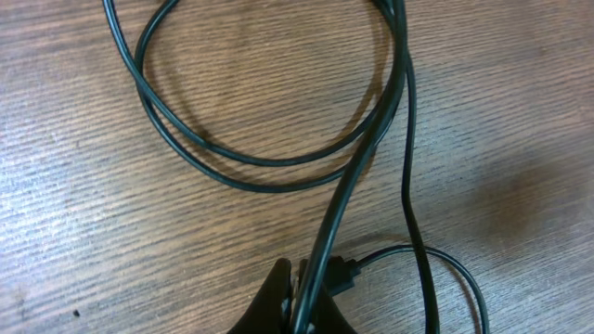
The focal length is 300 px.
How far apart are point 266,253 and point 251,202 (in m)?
0.025

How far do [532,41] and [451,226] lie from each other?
12.0cm

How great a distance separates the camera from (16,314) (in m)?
0.114

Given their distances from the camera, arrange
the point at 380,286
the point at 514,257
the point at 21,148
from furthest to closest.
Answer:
the point at 514,257 > the point at 380,286 > the point at 21,148

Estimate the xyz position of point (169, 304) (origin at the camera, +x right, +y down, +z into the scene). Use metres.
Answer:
(-0.055, 0.058, 0.127)

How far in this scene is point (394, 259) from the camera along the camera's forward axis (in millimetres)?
153

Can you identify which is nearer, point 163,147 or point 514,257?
point 163,147

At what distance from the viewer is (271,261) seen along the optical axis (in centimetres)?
13.8

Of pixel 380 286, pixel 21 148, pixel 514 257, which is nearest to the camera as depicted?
pixel 21 148

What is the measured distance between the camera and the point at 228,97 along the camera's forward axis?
0.438ft

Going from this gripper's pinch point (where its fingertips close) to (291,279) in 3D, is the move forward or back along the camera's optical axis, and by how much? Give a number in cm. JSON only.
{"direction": "forward", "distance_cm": 4.5}

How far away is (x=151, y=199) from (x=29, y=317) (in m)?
0.063

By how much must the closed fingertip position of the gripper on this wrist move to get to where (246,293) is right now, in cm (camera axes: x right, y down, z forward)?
(-2.2, 2.3, 4.0)

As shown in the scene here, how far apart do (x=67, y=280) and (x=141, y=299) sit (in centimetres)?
2.9

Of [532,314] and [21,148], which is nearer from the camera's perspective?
[21,148]

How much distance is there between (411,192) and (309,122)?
65 mm

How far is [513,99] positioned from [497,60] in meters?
0.024

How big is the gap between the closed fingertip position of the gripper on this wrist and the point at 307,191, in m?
0.052

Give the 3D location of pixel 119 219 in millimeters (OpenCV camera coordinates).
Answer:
(-73, 21, 123)

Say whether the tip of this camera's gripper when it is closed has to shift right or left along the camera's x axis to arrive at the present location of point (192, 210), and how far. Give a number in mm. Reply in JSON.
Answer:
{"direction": "left", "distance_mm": 44}

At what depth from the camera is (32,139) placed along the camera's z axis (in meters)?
0.116

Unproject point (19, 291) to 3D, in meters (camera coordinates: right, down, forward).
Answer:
(-0.107, 0.048, 0.115)

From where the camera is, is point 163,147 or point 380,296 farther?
point 380,296

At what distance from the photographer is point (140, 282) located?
12.5 cm

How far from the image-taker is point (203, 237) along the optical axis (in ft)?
0.429

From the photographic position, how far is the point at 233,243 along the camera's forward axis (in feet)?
0.440

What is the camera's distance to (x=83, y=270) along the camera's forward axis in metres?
0.120
